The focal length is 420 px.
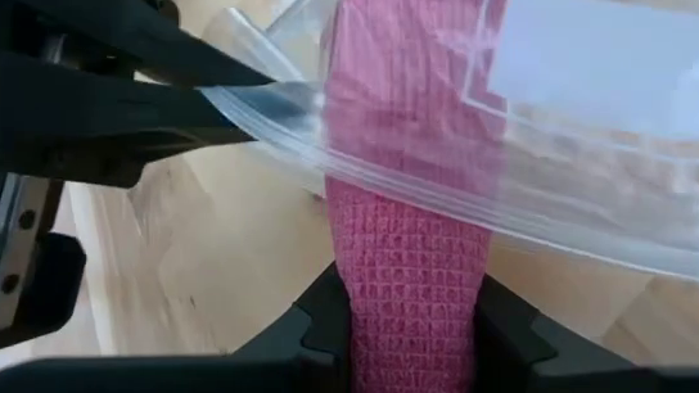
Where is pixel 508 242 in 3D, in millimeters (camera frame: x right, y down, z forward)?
(49, 14, 127)

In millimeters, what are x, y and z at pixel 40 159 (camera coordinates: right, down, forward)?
(-82, -10, 113)

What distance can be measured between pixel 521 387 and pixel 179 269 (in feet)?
0.594

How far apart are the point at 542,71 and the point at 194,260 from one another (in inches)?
6.78

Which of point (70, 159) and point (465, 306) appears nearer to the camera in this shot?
point (465, 306)

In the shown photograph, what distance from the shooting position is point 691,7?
129 millimetres

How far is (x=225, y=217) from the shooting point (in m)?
0.207

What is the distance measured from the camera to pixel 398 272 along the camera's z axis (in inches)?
2.91

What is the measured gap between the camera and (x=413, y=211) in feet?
0.244

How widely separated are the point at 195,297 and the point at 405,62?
15.5 centimetres

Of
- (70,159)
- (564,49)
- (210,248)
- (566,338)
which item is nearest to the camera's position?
(566,338)

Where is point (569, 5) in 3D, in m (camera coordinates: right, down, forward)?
(0.084, -0.073, 0.155)

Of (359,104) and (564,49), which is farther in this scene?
(564,49)

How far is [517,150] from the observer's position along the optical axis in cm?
13.5

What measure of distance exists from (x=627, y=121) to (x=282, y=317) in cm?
11.7

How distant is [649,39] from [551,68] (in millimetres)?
30

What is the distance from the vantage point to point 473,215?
0.077m

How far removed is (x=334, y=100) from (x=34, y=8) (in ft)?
0.279

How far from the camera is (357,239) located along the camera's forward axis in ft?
0.255

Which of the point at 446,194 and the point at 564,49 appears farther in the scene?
the point at 564,49

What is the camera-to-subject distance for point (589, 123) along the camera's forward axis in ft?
0.418

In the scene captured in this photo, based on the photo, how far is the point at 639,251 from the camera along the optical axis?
10.5 cm

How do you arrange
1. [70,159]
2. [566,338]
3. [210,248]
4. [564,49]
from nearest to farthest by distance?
[566,338]
[70,159]
[564,49]
[210,248]
